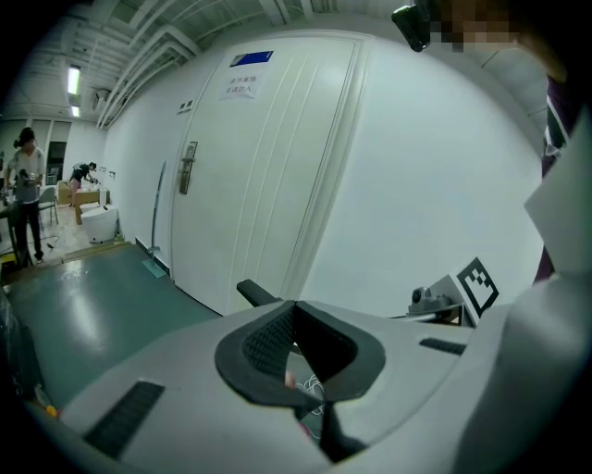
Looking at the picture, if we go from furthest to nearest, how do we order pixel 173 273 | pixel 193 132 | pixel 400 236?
1. pixel 173 273
2. pixel 193 132
3. pixel 400 236

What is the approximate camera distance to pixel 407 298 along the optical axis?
1.873 feet

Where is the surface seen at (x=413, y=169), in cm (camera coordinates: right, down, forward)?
(52.8, -29.3, 48.3)

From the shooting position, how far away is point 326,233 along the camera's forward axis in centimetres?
62.0

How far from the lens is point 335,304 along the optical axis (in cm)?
66.3

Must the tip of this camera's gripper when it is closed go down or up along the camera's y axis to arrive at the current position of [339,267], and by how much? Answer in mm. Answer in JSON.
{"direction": "down", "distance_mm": 97}

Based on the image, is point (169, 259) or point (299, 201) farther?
point (169, 259)

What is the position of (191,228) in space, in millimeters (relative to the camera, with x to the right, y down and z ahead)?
(-682, -46, 795)

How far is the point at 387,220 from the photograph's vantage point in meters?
0.551

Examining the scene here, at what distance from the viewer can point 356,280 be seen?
24.40 inches

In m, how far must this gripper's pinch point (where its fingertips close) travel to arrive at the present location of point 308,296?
0.642

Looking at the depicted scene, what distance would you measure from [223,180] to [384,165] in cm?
79.6

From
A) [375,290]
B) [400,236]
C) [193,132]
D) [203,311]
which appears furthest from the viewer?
[203,311]

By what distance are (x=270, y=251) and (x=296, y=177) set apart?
38.2cm

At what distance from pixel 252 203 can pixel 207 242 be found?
0.401 meters

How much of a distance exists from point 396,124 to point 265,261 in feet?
3.081

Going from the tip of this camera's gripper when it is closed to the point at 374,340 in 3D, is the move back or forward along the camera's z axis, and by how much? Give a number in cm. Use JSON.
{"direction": "back", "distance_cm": 5.8}

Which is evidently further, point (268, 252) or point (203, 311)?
point (203, 311)

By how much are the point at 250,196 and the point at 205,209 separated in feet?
1.033

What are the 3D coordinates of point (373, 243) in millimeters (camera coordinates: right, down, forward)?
(351, 39, 580)

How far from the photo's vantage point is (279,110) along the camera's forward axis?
55.6cm

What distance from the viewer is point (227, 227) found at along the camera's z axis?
73.0 centimetres

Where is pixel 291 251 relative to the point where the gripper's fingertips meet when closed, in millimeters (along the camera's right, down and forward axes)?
(-24, 26, 570)

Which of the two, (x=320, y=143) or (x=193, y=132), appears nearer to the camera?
(x=320, y=143)

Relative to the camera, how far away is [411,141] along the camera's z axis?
0.458m

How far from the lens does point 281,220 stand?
2.168ft

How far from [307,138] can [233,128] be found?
0.421 metres
